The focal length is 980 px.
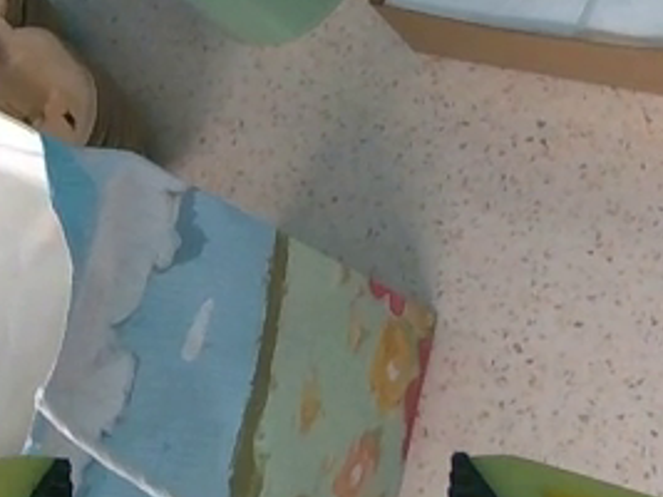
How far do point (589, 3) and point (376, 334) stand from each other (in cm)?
16.8

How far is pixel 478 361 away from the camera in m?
0.45

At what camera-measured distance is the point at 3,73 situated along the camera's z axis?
0.53 meters

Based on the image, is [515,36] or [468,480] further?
[515,36]

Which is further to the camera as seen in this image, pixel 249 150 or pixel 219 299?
pixel 249 150

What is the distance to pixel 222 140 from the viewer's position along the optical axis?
550 millimetres

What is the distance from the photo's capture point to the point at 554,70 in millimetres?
459

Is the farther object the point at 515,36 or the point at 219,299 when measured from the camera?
the point at 515,36

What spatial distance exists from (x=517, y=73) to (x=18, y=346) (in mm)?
266

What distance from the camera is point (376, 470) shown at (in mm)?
423

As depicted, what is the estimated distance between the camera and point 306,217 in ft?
1.68

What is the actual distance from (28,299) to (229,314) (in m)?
0.12

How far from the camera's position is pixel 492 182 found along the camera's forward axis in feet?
1.54

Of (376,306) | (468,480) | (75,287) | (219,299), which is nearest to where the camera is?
(468,480)

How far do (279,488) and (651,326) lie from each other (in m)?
0.17

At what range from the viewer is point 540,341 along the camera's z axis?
442 mm

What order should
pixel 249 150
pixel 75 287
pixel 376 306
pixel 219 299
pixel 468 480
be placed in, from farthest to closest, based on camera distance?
pixel 249 150 > pixel 376 306 > pixel 219 299 > pixel 75 287 > pixel 468 480

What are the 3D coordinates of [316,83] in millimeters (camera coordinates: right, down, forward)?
(-8, -91, 531)

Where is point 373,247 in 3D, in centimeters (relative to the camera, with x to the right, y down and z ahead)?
(2.0, -0.2, 49.0)

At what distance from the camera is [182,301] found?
30.2 centimetres

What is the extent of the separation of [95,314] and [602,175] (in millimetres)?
265

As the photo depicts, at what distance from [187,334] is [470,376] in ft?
0.60

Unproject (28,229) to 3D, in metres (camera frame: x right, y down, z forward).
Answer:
(-0.124, -0.008, 0.390)
